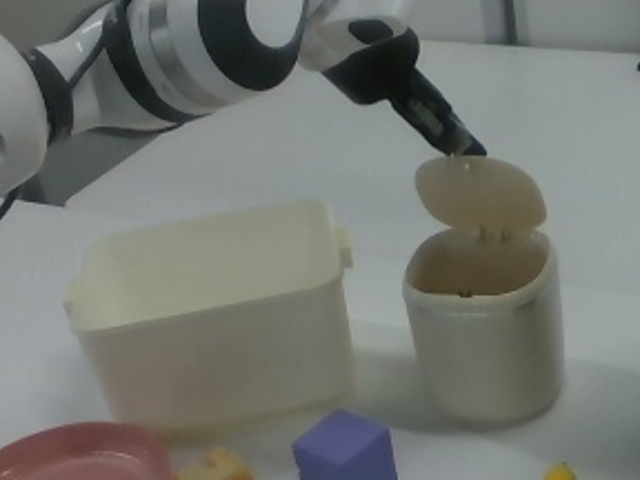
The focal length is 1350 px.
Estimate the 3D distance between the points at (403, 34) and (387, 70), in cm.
3.1
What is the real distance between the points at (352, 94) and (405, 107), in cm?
4.3
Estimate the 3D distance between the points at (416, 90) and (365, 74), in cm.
4.6
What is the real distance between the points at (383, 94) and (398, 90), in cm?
1.3
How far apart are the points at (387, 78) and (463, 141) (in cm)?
11.5
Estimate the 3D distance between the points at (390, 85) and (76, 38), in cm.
23.8
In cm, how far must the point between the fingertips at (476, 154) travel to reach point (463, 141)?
3.1
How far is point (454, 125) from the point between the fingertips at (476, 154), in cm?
9.9
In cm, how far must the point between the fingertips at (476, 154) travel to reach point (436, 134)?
10.7
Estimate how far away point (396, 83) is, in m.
1.05
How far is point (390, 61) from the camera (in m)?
1.04
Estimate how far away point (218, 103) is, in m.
0.94
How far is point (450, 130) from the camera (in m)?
1.07
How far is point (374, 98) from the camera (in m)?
1.06
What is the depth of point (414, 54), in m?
1.05
